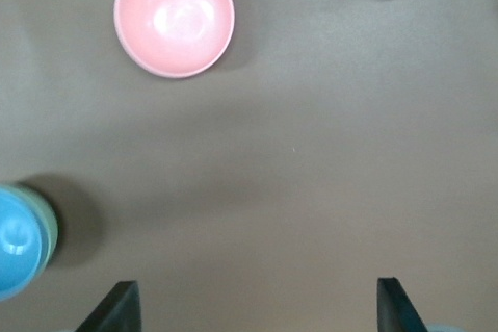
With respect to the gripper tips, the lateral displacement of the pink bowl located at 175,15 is 12.2 centimetres to the left.
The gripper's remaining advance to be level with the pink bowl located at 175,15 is 34.6 centimetres.
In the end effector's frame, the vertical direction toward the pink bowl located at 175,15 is up.
